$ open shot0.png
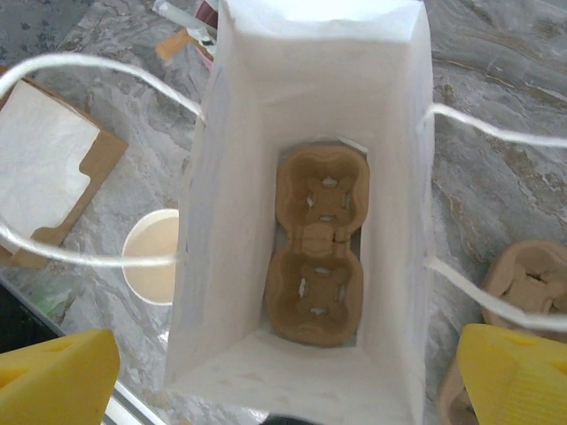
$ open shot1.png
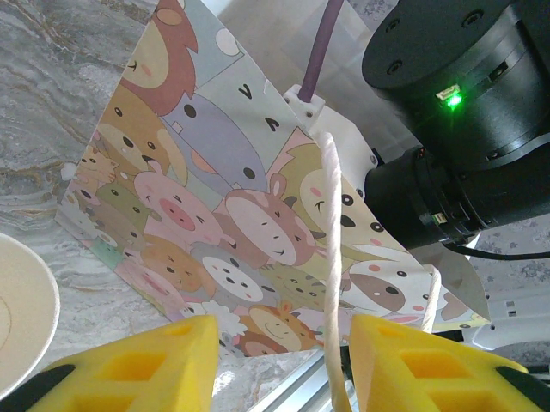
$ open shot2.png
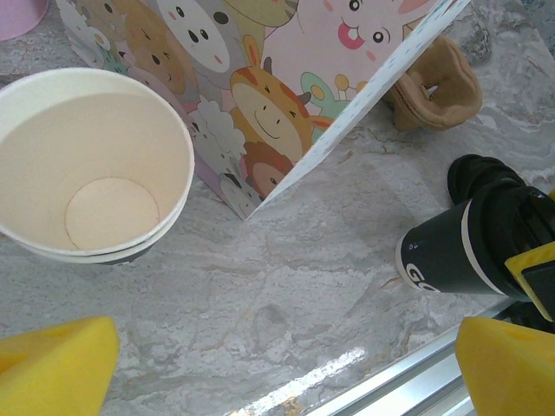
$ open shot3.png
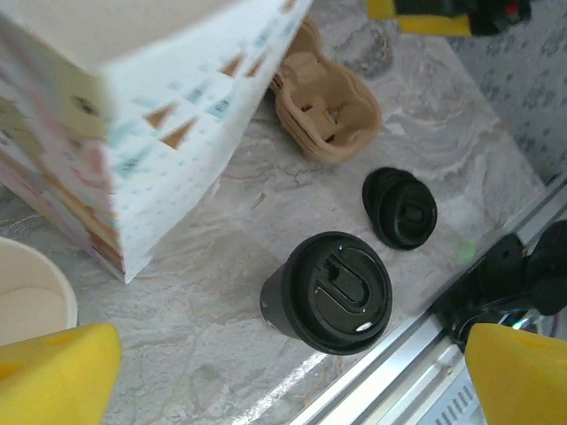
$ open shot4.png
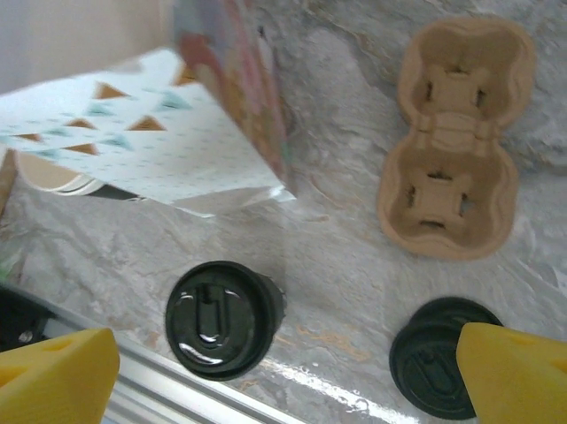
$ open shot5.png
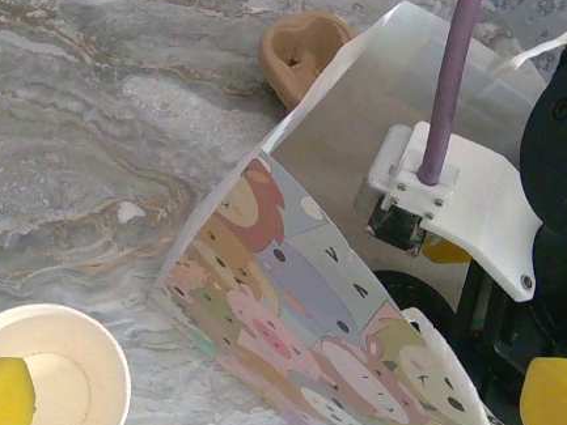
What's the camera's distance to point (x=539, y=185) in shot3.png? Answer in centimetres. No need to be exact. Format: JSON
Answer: {"result_cm": 57}
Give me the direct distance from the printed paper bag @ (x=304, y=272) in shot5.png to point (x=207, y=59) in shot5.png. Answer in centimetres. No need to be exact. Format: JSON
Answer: {"result_cm": 36}
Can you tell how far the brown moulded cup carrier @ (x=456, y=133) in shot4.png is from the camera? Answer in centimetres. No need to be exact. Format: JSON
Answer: {"result_cm": 29}
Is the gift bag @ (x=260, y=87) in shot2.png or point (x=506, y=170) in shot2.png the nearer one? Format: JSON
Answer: {"result": "gift bag @ (x=260, y=87) in shot2.png"}
